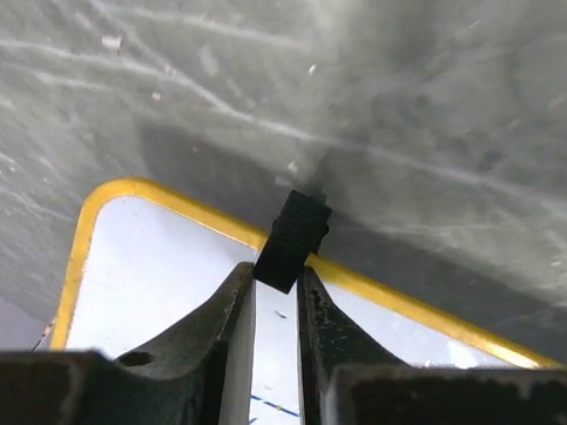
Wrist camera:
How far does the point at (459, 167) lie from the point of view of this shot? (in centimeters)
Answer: Roughly 12.2 cm
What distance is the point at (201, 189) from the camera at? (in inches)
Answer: Roughly 7.2 in
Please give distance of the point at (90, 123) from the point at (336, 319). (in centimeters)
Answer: Roughly 12.9 cm
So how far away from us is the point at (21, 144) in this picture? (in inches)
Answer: Roughly 8.4 in
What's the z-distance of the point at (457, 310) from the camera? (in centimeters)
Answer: Roughly 18.1 cm
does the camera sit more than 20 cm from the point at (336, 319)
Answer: No
